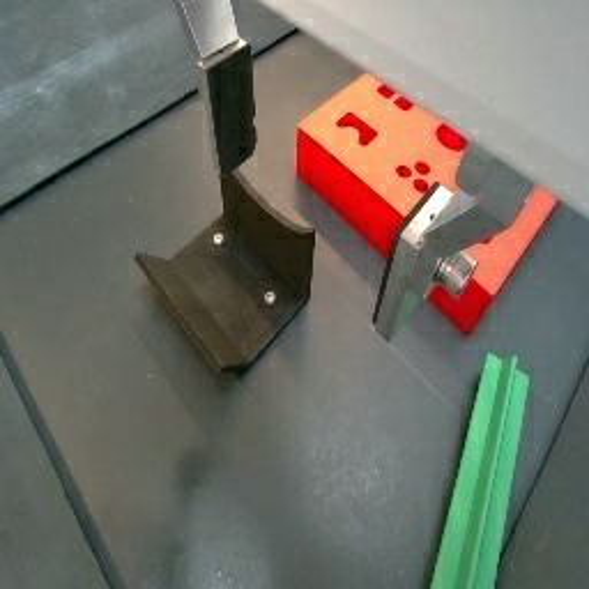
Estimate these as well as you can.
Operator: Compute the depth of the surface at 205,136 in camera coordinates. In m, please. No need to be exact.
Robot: Around 0.45 meters.
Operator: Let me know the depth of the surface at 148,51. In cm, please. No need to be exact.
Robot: Around 45 centimeters.
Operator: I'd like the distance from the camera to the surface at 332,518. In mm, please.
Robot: Around 260 millimeters.
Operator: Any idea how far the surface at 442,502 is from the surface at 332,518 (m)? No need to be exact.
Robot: Around 0.08 meters.
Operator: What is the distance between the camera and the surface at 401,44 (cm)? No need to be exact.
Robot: Around 7 centimeters.
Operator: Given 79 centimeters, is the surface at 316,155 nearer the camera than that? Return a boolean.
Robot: True
